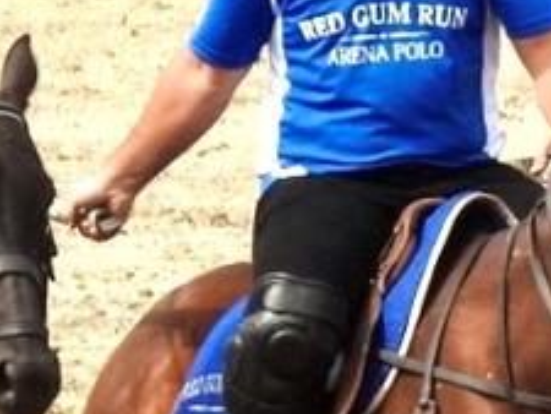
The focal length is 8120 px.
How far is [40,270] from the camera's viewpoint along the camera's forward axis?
18.4 m

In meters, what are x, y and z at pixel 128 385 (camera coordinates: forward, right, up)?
(22.86, -0.41, -0.50)

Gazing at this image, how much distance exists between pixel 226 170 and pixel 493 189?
27083mm

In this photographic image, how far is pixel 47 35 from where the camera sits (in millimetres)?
54294

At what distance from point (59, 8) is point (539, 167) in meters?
34.7

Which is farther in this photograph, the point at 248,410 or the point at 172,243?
the point at 172,243

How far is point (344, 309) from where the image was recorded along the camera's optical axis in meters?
20.7

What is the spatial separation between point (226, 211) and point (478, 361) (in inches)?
1023

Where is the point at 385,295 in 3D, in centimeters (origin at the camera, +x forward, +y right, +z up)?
(2076, 28, -23)

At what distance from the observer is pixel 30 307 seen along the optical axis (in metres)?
18.2

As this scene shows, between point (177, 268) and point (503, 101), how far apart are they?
262 inches

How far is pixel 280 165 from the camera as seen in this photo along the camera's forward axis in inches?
843

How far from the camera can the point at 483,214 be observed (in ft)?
68.9

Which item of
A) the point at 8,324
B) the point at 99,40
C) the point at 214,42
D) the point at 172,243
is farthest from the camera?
the point at 99,40

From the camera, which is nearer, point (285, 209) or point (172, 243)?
point (285, 209)

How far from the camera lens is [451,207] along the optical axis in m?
20.8

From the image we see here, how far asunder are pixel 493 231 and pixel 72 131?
29.1 metres

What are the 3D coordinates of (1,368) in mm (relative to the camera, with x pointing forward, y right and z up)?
(17979, -607, -358)

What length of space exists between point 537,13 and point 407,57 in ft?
1.41

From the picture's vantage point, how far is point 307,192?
21003 mm

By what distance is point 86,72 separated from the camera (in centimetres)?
5261

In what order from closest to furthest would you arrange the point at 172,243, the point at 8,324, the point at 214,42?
1. the point at 8,324
2. the point at 214,42
3. the point at 172,243
